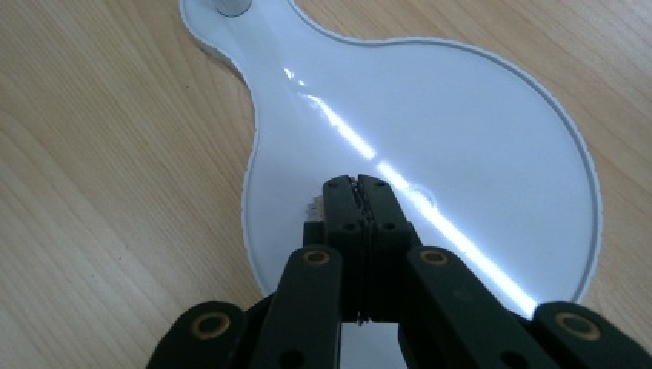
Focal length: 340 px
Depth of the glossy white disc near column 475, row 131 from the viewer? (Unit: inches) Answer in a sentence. The glossy white disc near column 475, row 131 has a depth from the camera of 6.4 in.
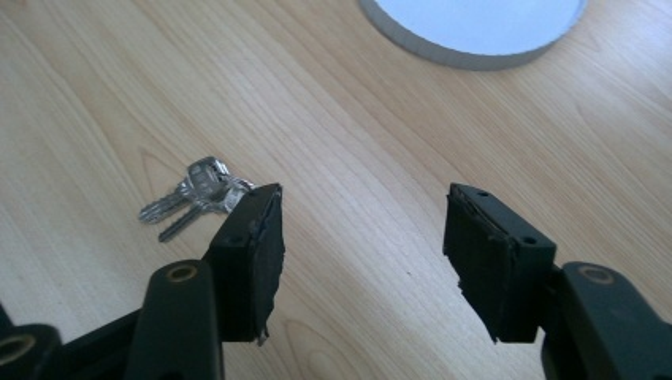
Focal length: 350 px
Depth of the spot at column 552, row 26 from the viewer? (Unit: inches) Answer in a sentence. The spot at column 552, row 26 has a depth from the camera of 9.1 in.
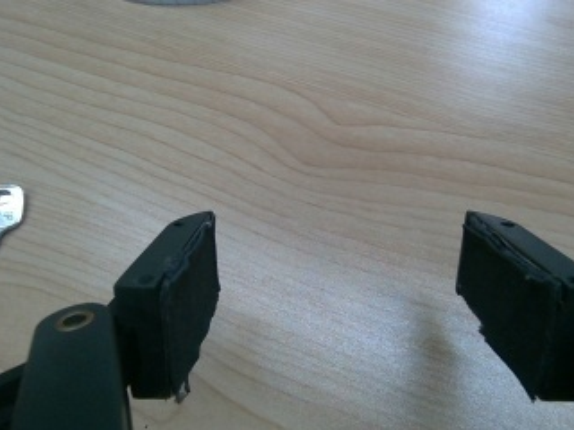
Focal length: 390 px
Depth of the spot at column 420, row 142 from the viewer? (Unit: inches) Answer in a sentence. The spot at column 420, row 142 has a depth from the camera of 6.1 in.
